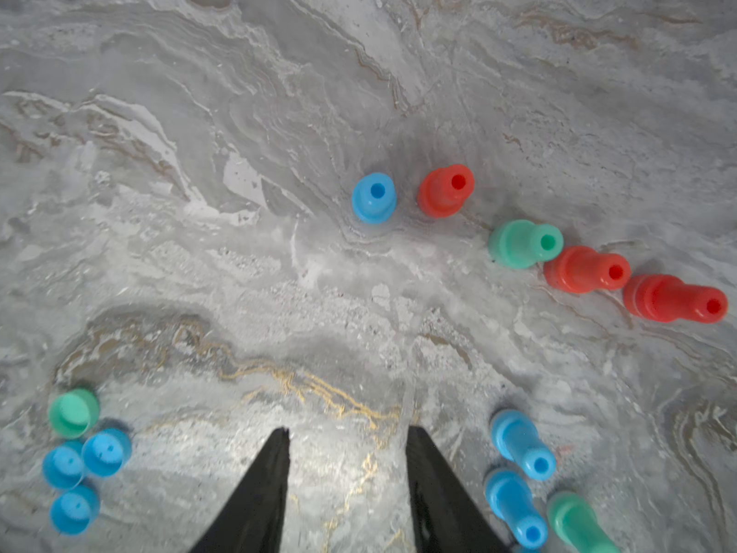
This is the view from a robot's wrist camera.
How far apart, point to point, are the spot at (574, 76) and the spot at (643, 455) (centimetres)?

around 22.8 centimetres

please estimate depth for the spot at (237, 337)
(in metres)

around 0.192 metres

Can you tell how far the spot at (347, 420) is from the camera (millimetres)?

around 199 millimetres

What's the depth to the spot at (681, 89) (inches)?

around 7.9 inches

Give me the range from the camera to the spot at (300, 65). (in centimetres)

around 18.6 centimetres

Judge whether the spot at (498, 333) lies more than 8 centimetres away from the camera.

yes

